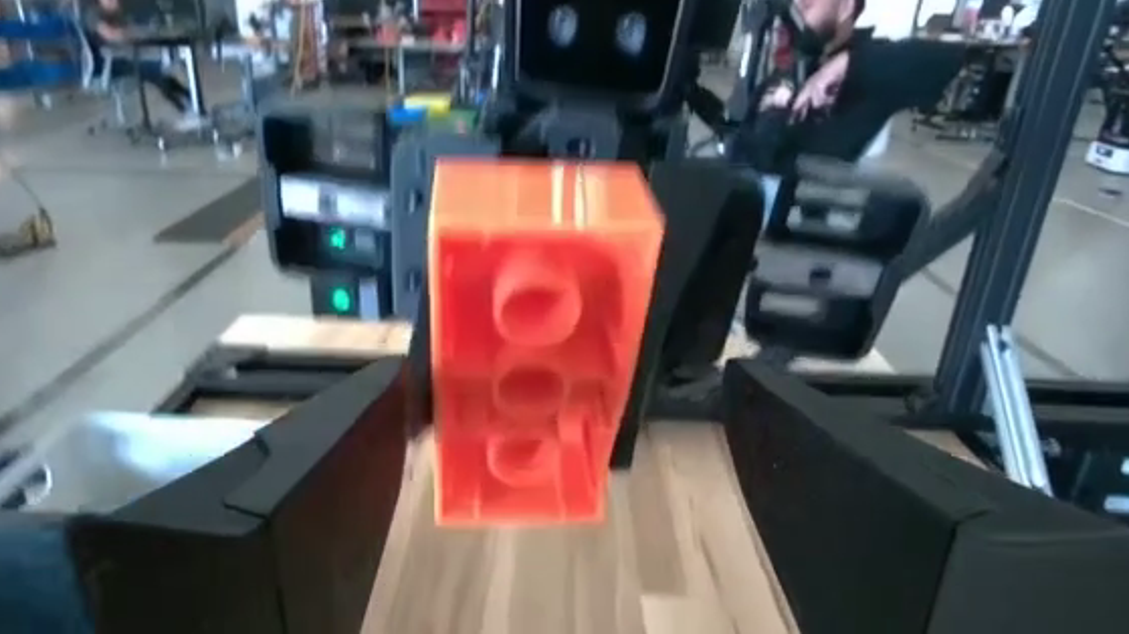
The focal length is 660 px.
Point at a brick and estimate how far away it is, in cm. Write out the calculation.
Pixel: (536, 330)
Opposite edges: (429, 341), (639, 341)
Size in the image = 639 - 429 = 210 px
Actual size ~ 3.1 cm
Distance from the camera = focal length * actual size / size in the image = 660 * 3.1 / 210 = 9.7 cm
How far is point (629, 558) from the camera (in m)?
0.456
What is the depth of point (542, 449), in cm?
11.4
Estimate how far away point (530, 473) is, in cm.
11.7
